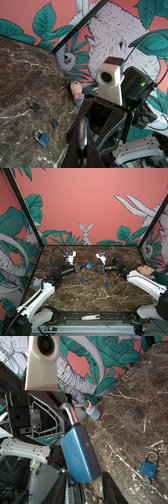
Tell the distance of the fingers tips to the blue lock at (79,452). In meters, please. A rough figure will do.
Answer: ~0.04 m
